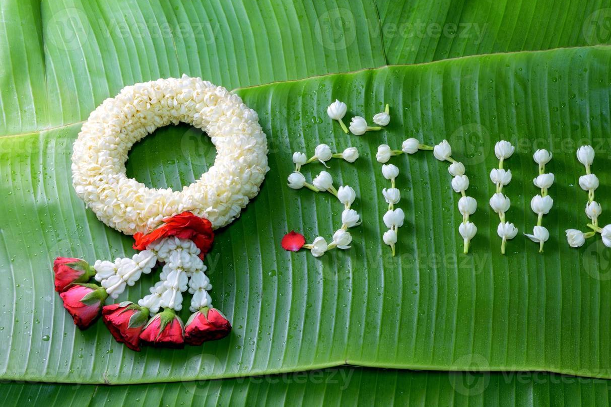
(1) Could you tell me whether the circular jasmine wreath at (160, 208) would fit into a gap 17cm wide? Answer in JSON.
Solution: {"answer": true}
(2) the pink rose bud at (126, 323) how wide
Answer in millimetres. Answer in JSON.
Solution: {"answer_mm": 27}
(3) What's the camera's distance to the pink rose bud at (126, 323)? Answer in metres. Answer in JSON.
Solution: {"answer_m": 0.546}
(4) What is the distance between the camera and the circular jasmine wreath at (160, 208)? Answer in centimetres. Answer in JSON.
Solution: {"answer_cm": 56.0}
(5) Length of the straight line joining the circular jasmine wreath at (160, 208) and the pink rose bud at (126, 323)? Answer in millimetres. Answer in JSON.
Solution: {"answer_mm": 74}
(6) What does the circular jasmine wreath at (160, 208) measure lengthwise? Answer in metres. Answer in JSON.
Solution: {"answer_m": 0.177}
